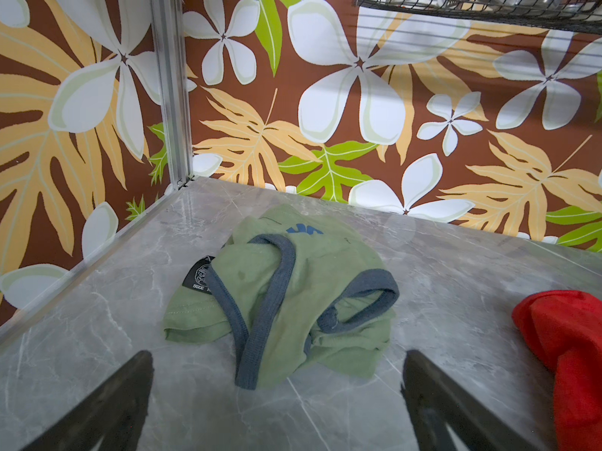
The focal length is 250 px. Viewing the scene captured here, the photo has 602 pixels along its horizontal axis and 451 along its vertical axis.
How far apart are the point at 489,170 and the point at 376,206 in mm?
195

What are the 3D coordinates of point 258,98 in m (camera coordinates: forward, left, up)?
(0.459, 0.080, 0.219)

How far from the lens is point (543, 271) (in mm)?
417

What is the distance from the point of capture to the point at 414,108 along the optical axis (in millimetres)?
445

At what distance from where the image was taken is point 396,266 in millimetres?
370

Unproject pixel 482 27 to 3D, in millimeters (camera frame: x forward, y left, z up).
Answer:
(384, -255, 264)

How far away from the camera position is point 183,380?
0.667ft

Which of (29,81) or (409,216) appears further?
(409,216)

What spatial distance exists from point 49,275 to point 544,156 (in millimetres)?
756

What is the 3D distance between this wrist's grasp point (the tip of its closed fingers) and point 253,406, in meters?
0.138

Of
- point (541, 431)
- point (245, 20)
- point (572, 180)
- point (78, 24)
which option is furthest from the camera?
point (572, 180)

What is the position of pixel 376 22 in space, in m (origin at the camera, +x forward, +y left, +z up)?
(0.391, -0.111, 0.285)

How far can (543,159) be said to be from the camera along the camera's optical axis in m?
0.465

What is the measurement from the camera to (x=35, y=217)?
0.257 metres

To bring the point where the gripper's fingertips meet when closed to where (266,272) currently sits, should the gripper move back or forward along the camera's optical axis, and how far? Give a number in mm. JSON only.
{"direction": "forward", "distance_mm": 136}

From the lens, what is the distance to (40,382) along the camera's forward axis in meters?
0.181

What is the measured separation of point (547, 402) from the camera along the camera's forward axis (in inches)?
9.69

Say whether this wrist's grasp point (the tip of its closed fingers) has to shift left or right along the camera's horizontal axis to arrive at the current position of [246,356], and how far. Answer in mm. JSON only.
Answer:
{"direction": "left", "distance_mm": 33}

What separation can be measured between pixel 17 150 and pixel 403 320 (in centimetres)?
43.7

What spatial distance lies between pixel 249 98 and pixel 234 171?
14.2 centimetres

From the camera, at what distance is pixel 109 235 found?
37.5 cm

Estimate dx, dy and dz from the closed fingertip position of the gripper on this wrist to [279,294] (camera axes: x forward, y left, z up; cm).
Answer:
(11.8, 0.9, -0.4)

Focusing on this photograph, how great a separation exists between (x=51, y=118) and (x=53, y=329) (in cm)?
21.1

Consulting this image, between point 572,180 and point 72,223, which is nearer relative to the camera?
point 72,223

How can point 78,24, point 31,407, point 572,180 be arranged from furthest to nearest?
point 572,180 > point 78,24 > point 31,407

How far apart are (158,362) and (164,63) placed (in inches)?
17.38

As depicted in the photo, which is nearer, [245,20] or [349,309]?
[349,309]
